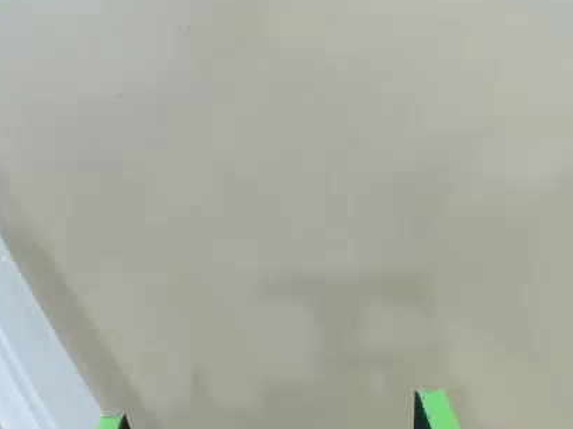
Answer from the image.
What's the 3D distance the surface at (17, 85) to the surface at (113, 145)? 4 inches.
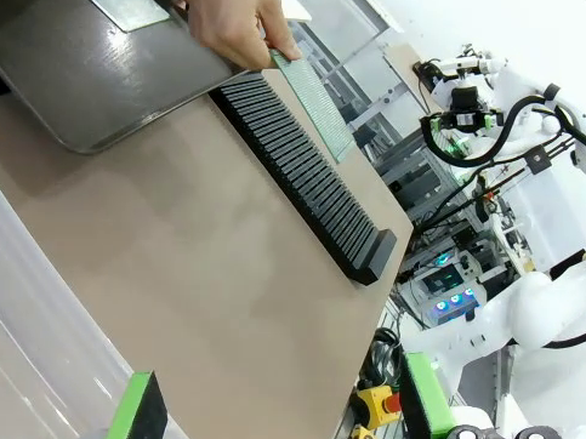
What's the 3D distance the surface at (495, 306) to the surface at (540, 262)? 69 inches.
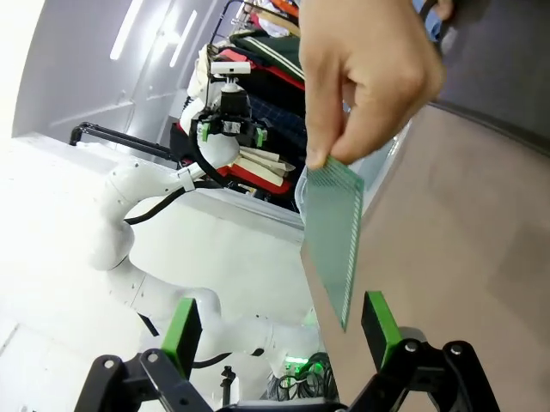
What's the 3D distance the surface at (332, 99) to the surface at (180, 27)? 197 inches.
